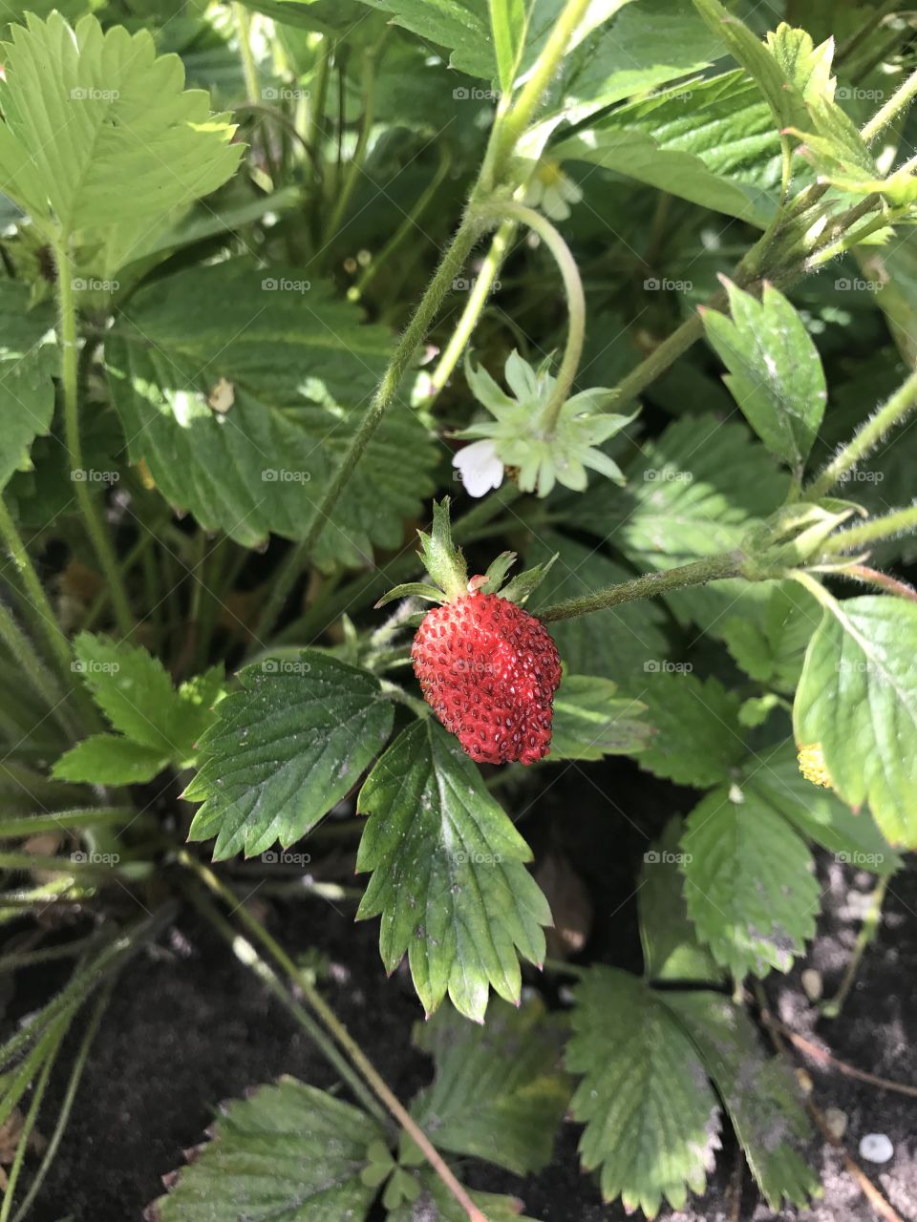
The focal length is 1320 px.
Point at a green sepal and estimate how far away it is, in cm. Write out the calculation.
Pixel: (444, 554)
Opposite edges: (433, 502), (453, 599)
Span in the image = √((453 - 433)² + (599 - 502)²) = 99 px
True span ≈ 1.0 cm
Distance from the camera = focal length × true span / span in the image = 1320 × 1.0 / 99 = 13.3 cm
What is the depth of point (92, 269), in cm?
16.5
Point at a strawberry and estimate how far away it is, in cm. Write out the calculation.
Pixel: (481, 653)
Opposite edges: (433, 506), (523, 763)
Span in the image = √((523 - 433)² + (763 - 506)²) = 272 px
True span ≈ 2.7 cm
Distance from the camera = focal length × true span / span in the image = 1320 × 2.7 / 272 = 13.1 cm
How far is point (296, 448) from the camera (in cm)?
17.2
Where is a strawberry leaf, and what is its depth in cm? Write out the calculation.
Pixel: (448, 874)
Opposite edges: (406, 729), (481, 1018)
Span in the image = √((481 - 406)² + (1018 - 729)²) = 299 px
True span ≈ 3.3 cm
Distance from the camera = focal length × true span / span in the image = 1320 × 3.3 / 299 = 14.6 cm
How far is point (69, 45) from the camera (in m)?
0.134
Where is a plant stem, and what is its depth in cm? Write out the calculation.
Pixel: (76, 443)
Opposite edges: (61, 237), (123, 633)
Span in the image = √((123 - 61)² + (633 - 237)²) = 401 px
True span ≈ 4.9 cm
Distance from the camera = focal length × true span / span in the image = 1320 × 4.9 / 401 = 16.1 cm
